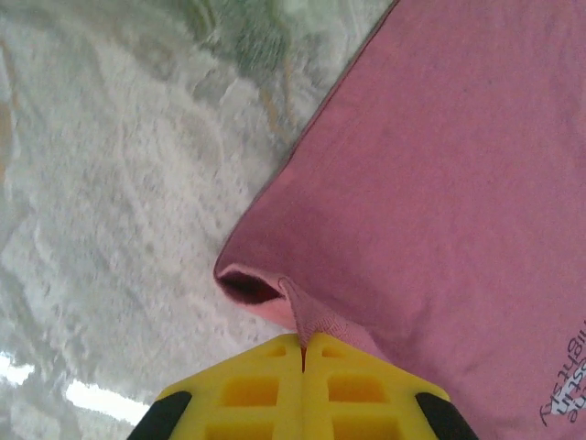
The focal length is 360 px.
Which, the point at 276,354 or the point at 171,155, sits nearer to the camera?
the point at 276,354

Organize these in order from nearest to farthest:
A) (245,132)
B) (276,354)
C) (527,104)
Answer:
(276,354) < (245,132) < (527,104)

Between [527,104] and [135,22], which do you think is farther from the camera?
[527,104]

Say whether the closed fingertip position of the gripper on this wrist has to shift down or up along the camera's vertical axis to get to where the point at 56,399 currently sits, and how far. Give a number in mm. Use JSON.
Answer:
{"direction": "down", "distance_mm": 40}

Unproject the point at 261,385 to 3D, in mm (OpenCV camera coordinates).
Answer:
(-7, 33, 71)

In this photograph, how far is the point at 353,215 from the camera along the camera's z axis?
20.6cm

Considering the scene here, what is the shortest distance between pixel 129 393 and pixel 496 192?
255 millimetres

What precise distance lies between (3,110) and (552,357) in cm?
38.9

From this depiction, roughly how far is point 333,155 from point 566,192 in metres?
0.212

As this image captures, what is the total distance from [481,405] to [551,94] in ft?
0.778

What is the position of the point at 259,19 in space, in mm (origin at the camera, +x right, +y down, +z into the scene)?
(-18, -96, 171)

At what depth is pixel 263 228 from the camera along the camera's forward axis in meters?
0.183

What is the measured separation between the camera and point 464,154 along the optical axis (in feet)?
0.777

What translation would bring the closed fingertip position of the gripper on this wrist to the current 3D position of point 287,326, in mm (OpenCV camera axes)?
(-7, 21, 98)

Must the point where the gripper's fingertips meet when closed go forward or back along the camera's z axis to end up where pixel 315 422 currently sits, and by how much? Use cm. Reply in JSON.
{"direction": "back", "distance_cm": 3.8}

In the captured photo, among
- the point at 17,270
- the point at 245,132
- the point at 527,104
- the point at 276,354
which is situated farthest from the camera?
the point at 527,104

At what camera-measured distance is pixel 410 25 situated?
20.9 centimetres

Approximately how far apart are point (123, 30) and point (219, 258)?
106 mm

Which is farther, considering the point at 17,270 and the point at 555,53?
the point at 555,53

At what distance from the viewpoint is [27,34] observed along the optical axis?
5.30 inches

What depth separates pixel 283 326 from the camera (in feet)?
0.625

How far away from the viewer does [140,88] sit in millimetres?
152

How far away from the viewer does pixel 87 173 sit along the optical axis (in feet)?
0.481

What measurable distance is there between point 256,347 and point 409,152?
0.172m

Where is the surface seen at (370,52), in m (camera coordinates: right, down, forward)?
(0.041, -0.094, 0.199)

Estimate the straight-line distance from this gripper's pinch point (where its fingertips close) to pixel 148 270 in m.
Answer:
0.096

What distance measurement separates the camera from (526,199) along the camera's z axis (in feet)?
0.868
